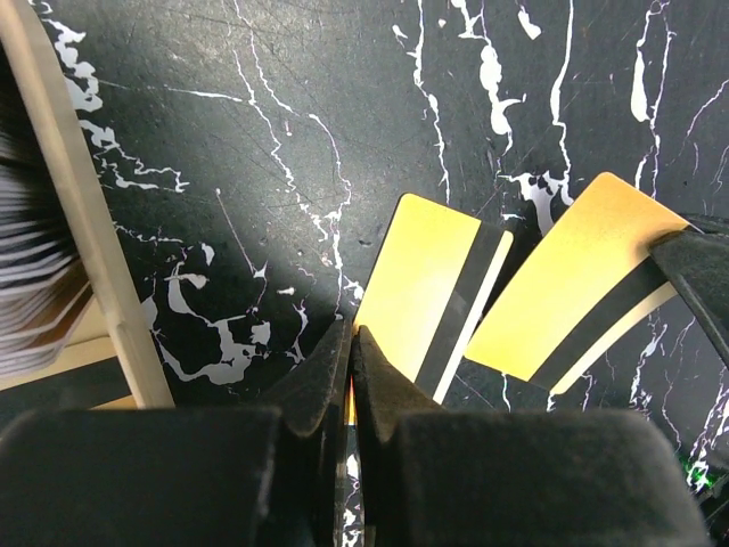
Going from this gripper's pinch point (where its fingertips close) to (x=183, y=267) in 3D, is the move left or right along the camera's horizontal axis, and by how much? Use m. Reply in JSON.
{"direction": "left", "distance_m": 0.045}

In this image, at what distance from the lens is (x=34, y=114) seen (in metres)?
0.087

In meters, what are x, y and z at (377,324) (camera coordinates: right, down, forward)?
(0.007, 0.017, 0.156)

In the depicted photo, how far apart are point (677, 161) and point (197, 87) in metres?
0.202

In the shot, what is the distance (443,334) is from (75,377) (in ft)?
0.394

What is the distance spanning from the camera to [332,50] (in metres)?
0.118

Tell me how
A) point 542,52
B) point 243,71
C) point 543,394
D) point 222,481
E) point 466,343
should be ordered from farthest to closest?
point 543,394
point 466,343
point 542,52
point 243,71
point 222,481

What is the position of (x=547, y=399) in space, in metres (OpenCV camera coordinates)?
(0.093, 0.060, 0.216)

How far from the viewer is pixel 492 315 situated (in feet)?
0.579

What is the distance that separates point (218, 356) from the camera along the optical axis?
13.5cm

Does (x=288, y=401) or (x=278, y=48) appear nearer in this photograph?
(x=288, y=401)

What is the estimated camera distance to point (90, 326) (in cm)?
10.8

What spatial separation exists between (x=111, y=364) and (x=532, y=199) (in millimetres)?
149

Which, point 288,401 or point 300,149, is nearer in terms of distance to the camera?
point 288,401

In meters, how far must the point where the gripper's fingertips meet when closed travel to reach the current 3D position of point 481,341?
0.061

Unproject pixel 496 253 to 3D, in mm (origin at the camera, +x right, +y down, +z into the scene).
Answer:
(52, -9, 168)

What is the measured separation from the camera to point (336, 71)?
0.121 metres

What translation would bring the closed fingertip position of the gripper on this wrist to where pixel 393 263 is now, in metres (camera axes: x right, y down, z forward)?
(0.014, -0.023, 0.001)

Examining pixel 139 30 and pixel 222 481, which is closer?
pixel 222 481

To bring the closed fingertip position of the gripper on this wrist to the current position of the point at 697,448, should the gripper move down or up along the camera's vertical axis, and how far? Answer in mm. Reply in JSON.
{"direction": "down", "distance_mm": 105}

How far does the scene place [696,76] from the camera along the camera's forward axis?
18.3 centimetres

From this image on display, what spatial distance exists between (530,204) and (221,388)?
127 millimetres

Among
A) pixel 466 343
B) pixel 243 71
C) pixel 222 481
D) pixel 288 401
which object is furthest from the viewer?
pixel 466 343

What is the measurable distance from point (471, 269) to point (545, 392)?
89 mm

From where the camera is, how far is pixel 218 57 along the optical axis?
0.108 metres

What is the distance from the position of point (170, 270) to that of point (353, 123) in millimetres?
65

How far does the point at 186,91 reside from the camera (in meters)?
0.107
